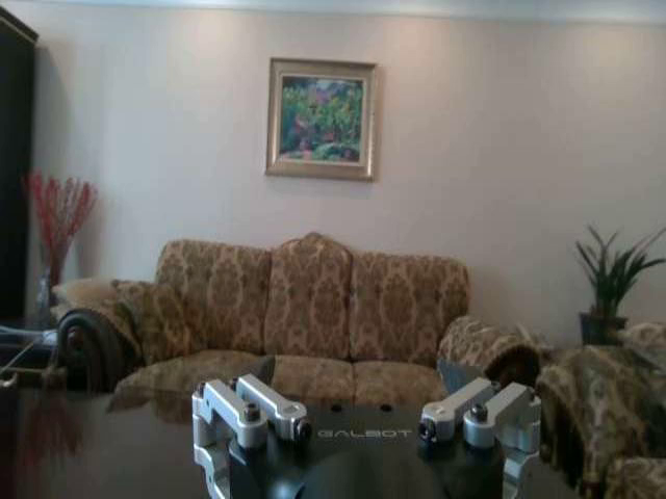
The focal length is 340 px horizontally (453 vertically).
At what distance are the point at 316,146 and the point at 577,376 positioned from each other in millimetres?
1868

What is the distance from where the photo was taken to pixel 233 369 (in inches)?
66.73

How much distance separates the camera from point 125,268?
2.490 m

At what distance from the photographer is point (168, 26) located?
2.545m

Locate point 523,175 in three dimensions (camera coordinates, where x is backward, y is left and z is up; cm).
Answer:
(-243.4, -136.0, 43.4)

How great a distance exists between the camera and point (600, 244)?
224.2cm

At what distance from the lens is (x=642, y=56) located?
2420 millimetres

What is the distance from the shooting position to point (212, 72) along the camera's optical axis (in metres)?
2.521

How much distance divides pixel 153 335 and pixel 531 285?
2.434 meters

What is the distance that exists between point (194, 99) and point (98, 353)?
154.2cm

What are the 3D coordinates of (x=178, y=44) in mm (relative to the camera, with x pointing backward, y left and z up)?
(-2538, 1186, 1194)

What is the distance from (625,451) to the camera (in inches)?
44.16

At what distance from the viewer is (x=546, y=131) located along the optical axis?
2432 millimetres

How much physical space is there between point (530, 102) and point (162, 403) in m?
2.672

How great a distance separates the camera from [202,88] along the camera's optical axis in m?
2.520

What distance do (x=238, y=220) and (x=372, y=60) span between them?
1.318 metres

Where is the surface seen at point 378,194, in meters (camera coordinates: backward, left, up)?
(-2.467, -0.308, 0.329)

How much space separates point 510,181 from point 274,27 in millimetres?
1932
